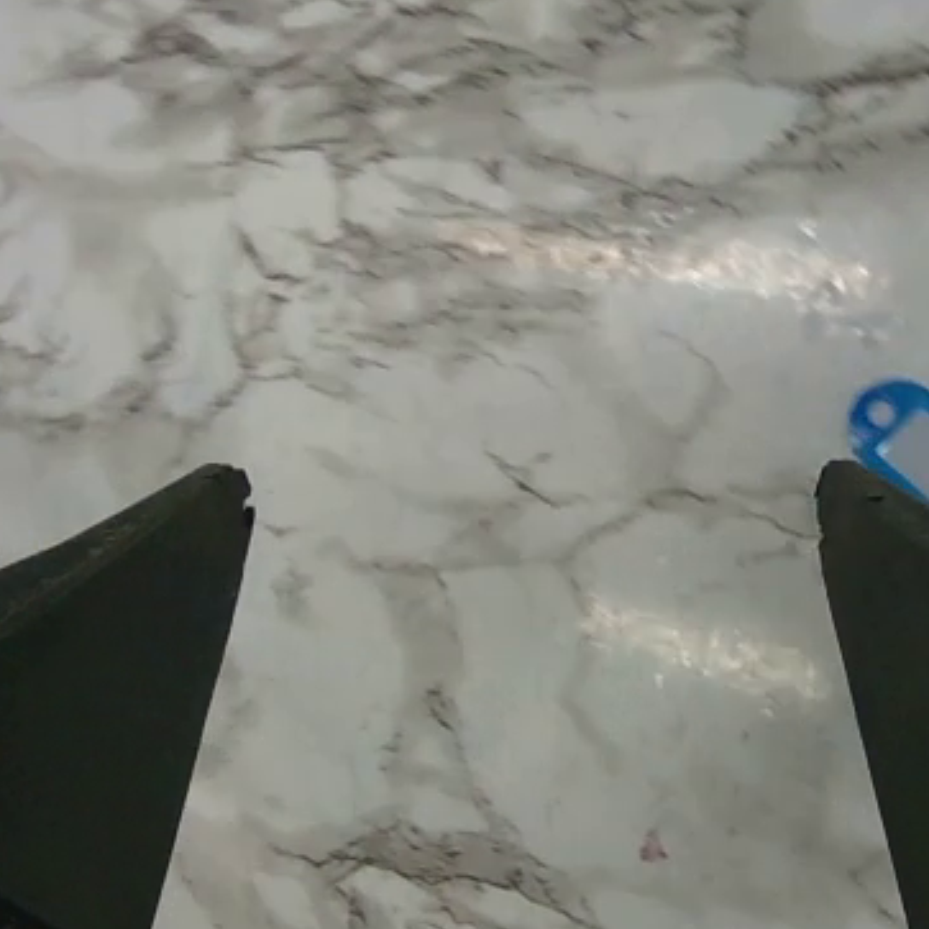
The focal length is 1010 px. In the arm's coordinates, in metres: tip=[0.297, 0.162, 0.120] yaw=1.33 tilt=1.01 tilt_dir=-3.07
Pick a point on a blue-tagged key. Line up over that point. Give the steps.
Blue-tagged key: pixel (909, 438)
Going straight down, the gripper lands at: (741, 462)
Gap right in the picture ≈ 0.040 m
Gap up in the picture ≈ 0.006 m
Picture right, in the arm's axes = (cos(yaw), sin(yaw)) = (cos(1.33), sin(1.33)) = (0.238, 0.971)
Picture up, in the arm's axes = (-sin(yaw), cos(yaw)) = (-0.971, 0.238)
Move = gap right × picture right + gap up × picture up = 0.040 × (0.238, 0.971) + 0.006 × (-0.971, 0.238) = (0.004, 0.040) m
New position = tip + move = (0.297, 0.162) + (0.004, 0.040) = (0.301, 0.202) m
Length of the move = √(0.004² + 0.040²) = 0.040 m
Lined up before the move (within 0.02 m)? 0.040 ≥ 0.02, so no
